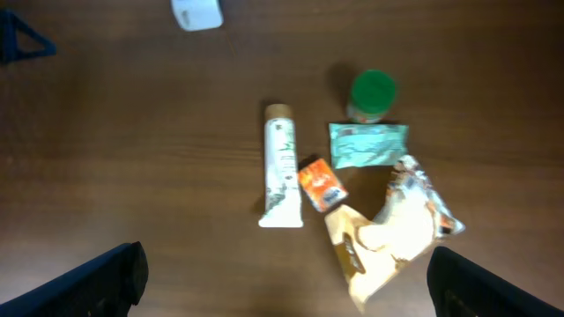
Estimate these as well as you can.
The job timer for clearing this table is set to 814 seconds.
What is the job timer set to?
814 seconds
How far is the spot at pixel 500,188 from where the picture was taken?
approx. 46.9 cm
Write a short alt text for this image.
Small packages and a tube lie on a dark wooden tabletop between two black gripper fingers.
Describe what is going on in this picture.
A camera looks down at a dark brown wooden surface with several small items grouped right of center, including a white tube, a round green-topped item and some packets. Dark gripper fingers show in the lower corners, and parts of a white object and a dark blue object are visible near the top left.
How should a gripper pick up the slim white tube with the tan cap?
Gently, across its narrow width.
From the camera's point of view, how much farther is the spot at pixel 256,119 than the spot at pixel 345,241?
approx. 12.9 cm
